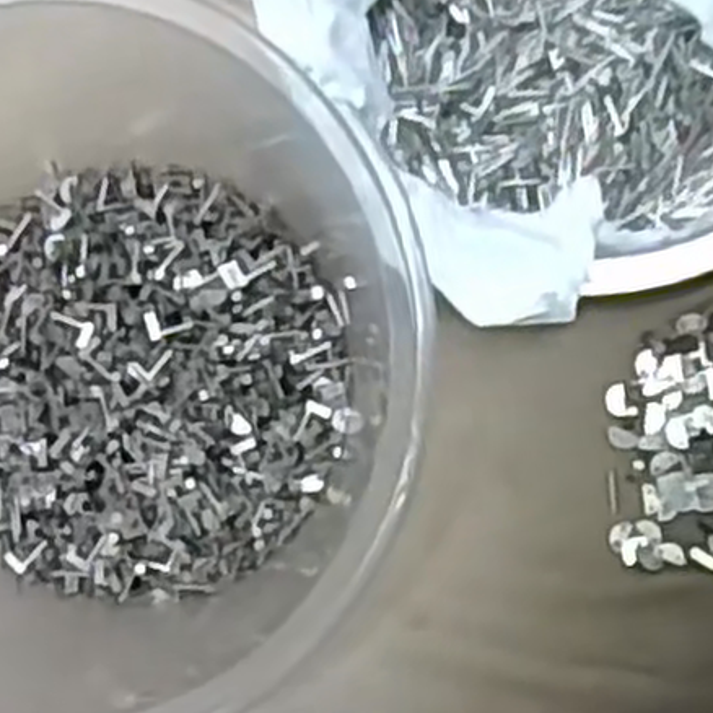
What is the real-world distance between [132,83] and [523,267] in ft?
0.308

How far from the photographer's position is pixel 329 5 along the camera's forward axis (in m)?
0.258

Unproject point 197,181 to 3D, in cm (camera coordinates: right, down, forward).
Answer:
(-3.6, -3.9, 27.7)

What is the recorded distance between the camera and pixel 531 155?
27.7 cm

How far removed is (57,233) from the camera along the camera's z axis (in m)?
0.278

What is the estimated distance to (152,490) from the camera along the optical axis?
0.269 m

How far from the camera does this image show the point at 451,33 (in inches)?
11.07

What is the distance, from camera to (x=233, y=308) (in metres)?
0.272

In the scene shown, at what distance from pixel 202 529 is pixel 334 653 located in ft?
0.133

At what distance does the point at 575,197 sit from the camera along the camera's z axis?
0.260 meters

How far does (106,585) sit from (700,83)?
16.8 cm

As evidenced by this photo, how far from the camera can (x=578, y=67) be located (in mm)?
276

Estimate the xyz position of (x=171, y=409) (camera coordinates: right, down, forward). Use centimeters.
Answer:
(-4.1, 1.2, 26.8)

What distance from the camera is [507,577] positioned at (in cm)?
26.7

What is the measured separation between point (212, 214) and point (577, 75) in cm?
8.4

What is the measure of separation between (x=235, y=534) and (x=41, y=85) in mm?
107

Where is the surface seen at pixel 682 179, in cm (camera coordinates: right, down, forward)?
(6.8, -3.7, 27.3)

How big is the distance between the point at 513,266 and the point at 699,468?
5.9 cm
